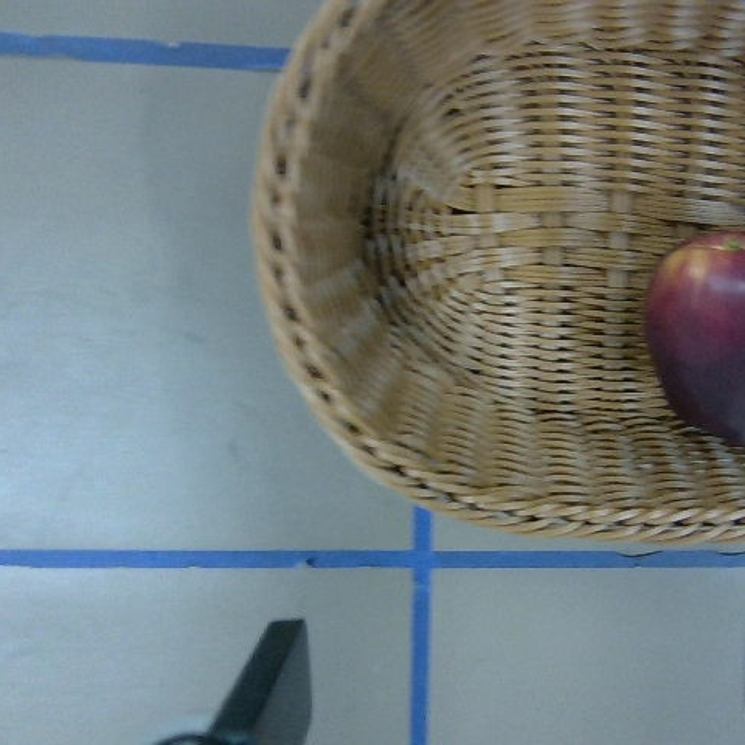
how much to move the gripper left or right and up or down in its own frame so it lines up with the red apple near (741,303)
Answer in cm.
right: 9.5 cm; up: 7.4 cm
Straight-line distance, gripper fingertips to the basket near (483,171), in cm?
about 22.1 cm
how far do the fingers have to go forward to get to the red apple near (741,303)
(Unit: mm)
about 131 mm
